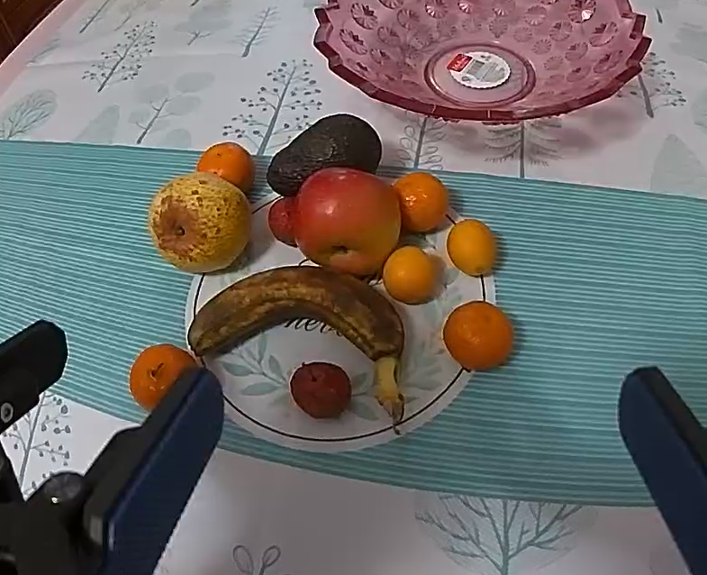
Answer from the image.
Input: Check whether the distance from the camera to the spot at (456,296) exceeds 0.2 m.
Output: yes
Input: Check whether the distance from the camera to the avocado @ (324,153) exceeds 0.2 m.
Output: yes
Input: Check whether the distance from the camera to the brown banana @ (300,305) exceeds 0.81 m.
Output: no
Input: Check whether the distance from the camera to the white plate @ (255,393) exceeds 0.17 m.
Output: yes
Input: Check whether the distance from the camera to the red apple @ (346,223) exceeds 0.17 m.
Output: yes
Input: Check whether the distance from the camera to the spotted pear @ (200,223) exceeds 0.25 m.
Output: yes
